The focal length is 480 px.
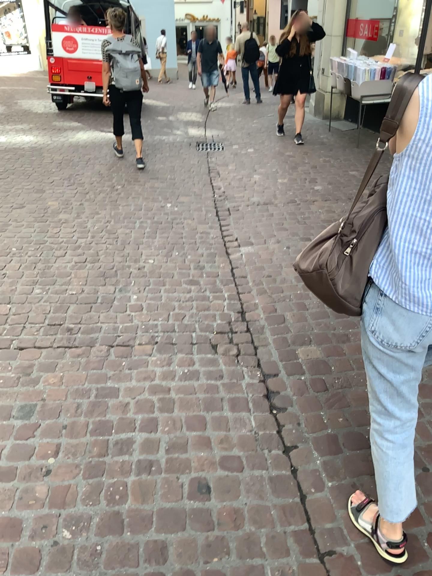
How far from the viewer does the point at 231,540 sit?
1.56m

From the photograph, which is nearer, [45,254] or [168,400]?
[168,400]

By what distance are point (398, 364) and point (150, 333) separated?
63.2 inches

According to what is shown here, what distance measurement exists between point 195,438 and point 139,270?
1.56m

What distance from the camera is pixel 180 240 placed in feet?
12.2

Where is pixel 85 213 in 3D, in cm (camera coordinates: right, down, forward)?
(-112, -59, 413)

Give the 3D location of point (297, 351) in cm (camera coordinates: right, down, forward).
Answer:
(42, 36, 247)

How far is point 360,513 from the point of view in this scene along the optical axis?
1483 mm

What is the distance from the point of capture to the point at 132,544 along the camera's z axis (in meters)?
1.52

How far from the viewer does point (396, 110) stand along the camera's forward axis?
100 cm

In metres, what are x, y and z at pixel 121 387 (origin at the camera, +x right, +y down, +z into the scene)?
(-0.43, 0.48, 2.19)

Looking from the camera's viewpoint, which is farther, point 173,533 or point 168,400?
point 168,400

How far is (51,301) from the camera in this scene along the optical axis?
9.31ft

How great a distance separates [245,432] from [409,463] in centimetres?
76

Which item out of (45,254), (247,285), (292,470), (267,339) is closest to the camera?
(292,470)

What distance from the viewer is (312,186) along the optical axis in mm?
4957

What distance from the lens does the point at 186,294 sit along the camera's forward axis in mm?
2979

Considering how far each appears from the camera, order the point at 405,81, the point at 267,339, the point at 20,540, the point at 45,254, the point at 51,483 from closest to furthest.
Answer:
the point at 405,81, the point at 20,540, the point at 51,483, the point at 267,339, the point at 45,254

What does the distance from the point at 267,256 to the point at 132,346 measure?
4.59 feet

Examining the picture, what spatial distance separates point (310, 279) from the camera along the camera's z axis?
3.88 feet

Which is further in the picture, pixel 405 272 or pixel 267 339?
pixel 267 339

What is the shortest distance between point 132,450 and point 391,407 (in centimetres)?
103

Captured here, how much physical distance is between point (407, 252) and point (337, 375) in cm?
136
